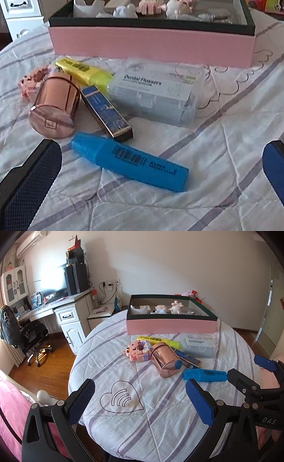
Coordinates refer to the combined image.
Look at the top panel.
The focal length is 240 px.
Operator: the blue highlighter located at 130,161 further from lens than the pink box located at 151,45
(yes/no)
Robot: no
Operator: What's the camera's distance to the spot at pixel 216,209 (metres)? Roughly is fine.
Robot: roughly 0.17 m
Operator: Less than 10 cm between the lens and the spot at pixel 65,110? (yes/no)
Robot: no
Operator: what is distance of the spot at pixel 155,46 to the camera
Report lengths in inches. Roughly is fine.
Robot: roughly 12 in
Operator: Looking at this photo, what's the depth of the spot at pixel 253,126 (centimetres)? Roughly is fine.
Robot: roughly 22 cm
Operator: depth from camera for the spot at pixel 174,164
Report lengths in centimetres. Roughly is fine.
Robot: roughly 19 cm
